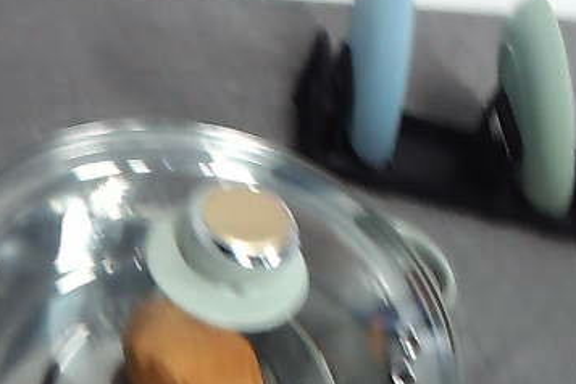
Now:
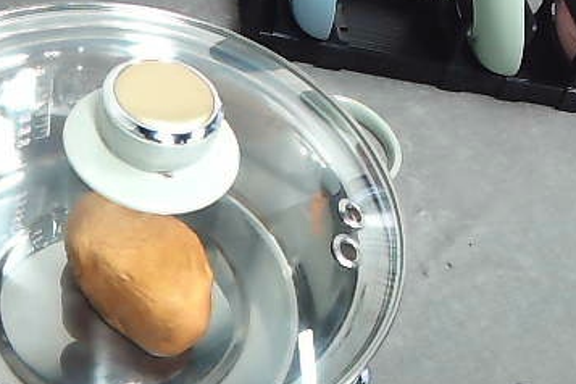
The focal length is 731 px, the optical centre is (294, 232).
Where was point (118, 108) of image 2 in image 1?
[203, 228]
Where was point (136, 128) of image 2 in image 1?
[217, 247]
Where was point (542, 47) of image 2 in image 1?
out of view
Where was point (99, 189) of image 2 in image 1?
[174, 299]
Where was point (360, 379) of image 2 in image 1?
out of view
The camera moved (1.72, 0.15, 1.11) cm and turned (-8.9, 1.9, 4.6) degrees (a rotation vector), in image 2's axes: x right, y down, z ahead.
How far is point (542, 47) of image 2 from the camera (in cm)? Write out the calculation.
Same point in image 1: out of view, so can't triangulate
Estimated depth: about 71.9 cm
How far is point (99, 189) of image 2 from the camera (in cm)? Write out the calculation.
Same point in image 1: (174, 299)
Lens distortion: small
Corrected for the turn = (174, 299) rotated by (8.9, -1.9, -4.6) degrees = (151, 196)
Shift in x = 151 - 99 = 52 px
Pixels from centre = 151 - 294 = -143 px
Depth = (focal length * move right - pixels from centre * move ahead) / shift = (731 * 1.72 - (-143) * 1.11) / 52 = (1257.32 - (-158.73)) / 52 = 1416.05 / 52 = 27.2 cm
